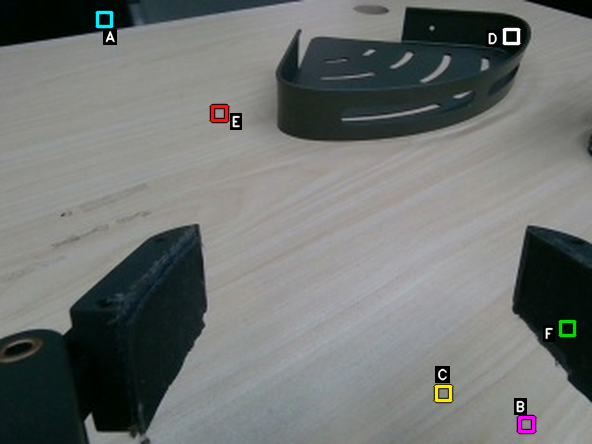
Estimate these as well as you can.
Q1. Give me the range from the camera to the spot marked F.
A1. Roughly 0.078m from the viewpoint.

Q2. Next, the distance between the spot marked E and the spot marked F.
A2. Looks like 0.299m.

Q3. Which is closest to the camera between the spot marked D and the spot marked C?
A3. The nearer one is the spot marked C.

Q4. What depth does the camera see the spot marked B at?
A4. Its depth is about 0.150m.

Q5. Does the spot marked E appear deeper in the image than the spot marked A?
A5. nope

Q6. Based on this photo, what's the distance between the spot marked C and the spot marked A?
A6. Just about 1.130m.

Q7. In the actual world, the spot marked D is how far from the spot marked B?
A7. Around 0.391m, point to point.

